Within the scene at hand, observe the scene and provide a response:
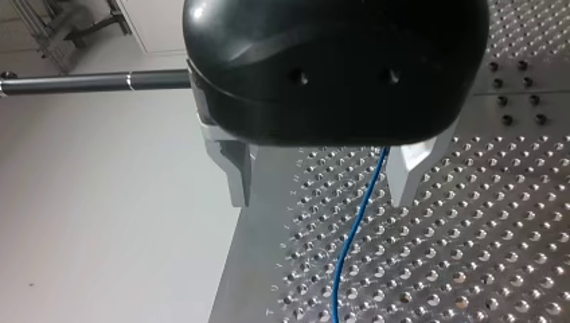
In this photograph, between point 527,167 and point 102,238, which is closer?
point 527,167

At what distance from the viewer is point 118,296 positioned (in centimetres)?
119.2

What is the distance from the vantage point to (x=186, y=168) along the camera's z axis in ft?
4.83

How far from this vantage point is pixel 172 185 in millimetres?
1435

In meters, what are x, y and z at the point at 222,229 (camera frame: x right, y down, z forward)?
(-0.210, 0.173, 1.279)

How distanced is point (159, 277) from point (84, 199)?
0.49 metres

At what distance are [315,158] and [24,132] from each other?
1.80 meters

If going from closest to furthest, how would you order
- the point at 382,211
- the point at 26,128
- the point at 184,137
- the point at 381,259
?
the point at 381,259 → the point at 382,211 → the point at 184,137 → the point at 26,128

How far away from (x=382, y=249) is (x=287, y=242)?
0.08 metres

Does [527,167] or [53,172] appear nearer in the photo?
[527,167]

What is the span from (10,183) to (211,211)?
879 millimetres

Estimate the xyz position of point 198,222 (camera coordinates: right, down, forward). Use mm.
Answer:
(-293, 155, 1309)

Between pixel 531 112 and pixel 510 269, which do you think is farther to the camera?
pixel 531 112

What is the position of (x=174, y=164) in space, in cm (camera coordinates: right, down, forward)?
(-42.3, -3.4, 149.6)

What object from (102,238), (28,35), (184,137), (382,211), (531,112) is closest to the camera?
(382,211)

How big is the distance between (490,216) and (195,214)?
110.4cm

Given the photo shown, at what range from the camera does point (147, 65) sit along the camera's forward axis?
6.274 ft

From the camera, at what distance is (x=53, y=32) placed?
1907 mm

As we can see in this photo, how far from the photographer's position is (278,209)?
387mm

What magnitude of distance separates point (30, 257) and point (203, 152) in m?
0.66

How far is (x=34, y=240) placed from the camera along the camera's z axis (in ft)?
4.56

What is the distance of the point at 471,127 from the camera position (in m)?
0.41

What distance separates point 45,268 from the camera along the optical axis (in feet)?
4.28
